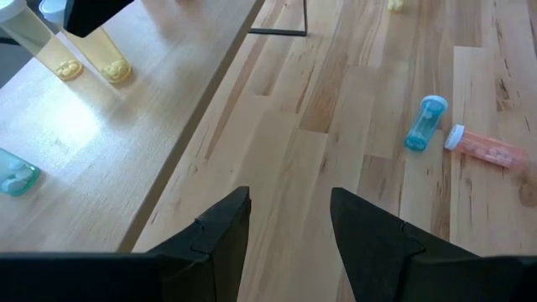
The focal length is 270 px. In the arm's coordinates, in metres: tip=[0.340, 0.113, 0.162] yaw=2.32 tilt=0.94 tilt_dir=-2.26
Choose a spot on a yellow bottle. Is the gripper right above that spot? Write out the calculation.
Yellow bottle: pixel (21, 23)
Where the gripper would land: (316, 273)
Gap right in the image ≈ -0.183 m
Gap up in the image ≈ 0.137 m
Image right, in the arm's axes = (cos(yaw), sin(yaw)) = (cos(2.32), sin(2.32)) = (-0.681, 0.732)
Image up, in the arm's axes = (-sin(yaw), cos(yaw)) = (-0.732, -0.681)
Move = gap right × image right + gap up × image up = -0.183 × (-0.681, 0.732) + 0.137 × (-0.732, -0.681) = (0.024, -0.227) m
Goal = tip + move = (0.340, 0.113) + (0.024, -0.227) = (0.364, -0.114) m
Length of the move = √(0.024² + (-0.227)²) = 0.228 m
Lined up (within 0.02 m)? 0.228 ≥ 0.02, so no
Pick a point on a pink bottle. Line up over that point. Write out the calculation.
Pink bottle: pixel (491, 150)
Where the gripper would land: (316, 273)
Gap right in the image ≈ 0.186 m
Gap up in the image ≈ 0.106 m
Image right, in the arm's axes = (cos(yaw), sin(yaw)) = (cos(2.32), sin(2.32)) = (-0.681, 0.732)
Image up, in the arm's axes = (-sin(yaw), cos(yaw)) = (-0.732, -0.681)
Move = gap right × image right + gap up × image up = 0.186 × (-0.681, 0.732) + 0.106 × (-0.732, -0.681) = (-0.204, 0.064) m
Goal = tip + move = (0.340, 0.113) + (-0.204, 0.064) = (0.136, 0.177) m
Length of the move = √((-0.204)² + 0.064²) = 0.214 m
Already lined up (within 0.02 m)? 0.214 ≥ 0.02, so no
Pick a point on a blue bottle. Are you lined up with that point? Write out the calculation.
Blue bottle: pixel (420, 134)
Where the gripper would land: (316, 273)
Gap right in the image ≈ 0.125 m
Gap up in the image ≈ 0.131 m
Image right, in the arm's axes = (cos(yaw), sin(yaw)) = (cos(2.32), sin(2.32)) = (-0.681, 0.732)
Image up, in the arm's axes = (-sin(yaw), cos(yaw)) = (-0.732, -0.681)
Move = gap right × image right + gap up × image up = 0.125 × (-0.681, 0.732) + 0.131 × (-0.732, -0.681) = (-0.181, 0.002) m
Goal = tip + move = (0.340, 0.113) + (-0.181, 0.002) = (0.159, 0.115) m
Length of the move = √((-0.181)² + 0.002²) = 0.181 m
Lined up (within 0.02 m)? 0.181 ≥ 0.02, so no
